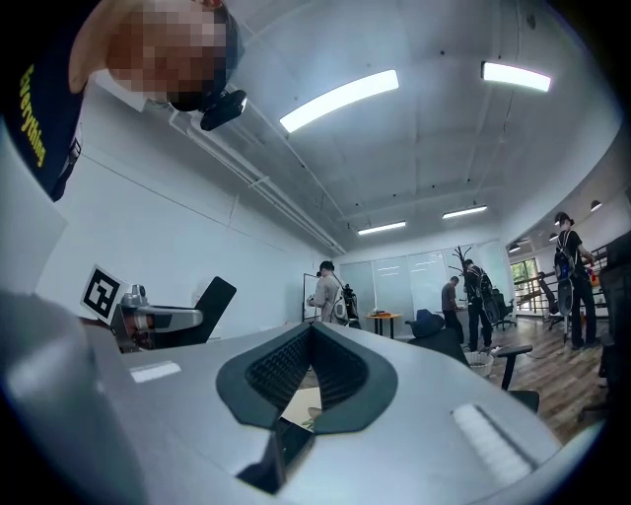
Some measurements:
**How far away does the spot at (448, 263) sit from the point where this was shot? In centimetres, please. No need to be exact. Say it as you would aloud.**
three hundred forty-seven centimetres

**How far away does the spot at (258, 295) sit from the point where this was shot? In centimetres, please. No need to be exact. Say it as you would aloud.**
two hundred twenty-six centimetres

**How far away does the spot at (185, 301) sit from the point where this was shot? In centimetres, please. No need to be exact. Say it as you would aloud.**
one hundred thirty-one centimetres

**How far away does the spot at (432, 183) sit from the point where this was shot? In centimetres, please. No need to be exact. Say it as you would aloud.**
three hundred seven centimetres

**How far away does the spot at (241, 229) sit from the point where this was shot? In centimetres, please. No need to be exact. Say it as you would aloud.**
two hundred eighteen centimetres

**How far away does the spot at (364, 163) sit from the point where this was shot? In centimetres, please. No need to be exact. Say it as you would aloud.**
two hundred seventy-six centimetres

